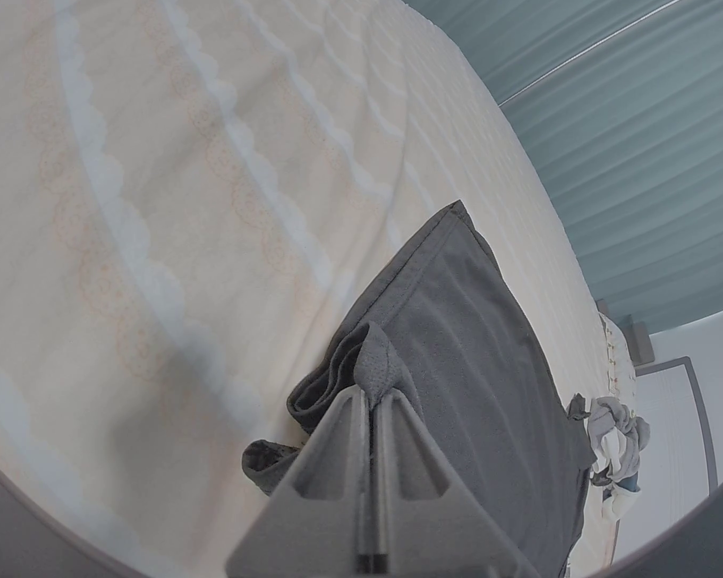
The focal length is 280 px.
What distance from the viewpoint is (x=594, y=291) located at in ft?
4.667

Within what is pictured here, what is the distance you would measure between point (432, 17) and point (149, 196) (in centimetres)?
187.7

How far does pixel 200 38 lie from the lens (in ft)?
0.401

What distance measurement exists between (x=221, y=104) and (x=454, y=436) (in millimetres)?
265

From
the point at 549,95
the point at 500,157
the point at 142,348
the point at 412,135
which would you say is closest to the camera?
the point at 142,348

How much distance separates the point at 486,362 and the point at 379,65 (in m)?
0.363

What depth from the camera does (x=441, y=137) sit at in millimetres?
333

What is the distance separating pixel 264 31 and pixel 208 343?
243 millimetres

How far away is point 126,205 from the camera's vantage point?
0.299 feet

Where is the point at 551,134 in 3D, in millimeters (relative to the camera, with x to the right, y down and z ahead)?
(1003, -786, 1117)

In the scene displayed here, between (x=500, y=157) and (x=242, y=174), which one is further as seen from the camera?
(x=500, y=157)

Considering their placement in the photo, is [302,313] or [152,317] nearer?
[152,317]

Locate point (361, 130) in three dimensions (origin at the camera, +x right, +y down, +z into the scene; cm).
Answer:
(-0.1, -13.4, 21.0)

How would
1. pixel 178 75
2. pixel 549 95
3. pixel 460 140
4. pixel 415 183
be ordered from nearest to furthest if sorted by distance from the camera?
pixel 178 75, pixel 415 183, pixel 460 140, pixel 549 95

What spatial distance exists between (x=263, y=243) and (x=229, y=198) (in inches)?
1.13

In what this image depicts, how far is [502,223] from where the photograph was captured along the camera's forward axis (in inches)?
15.50

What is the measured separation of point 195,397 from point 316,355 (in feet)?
0.196

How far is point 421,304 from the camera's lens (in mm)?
199

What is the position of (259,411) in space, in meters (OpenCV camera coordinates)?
(-0.044, 0.054, 0.114)

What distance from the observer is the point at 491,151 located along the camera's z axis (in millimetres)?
513

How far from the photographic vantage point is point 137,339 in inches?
3.47

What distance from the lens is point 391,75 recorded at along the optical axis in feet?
0.946

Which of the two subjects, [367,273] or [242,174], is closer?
[242,174]
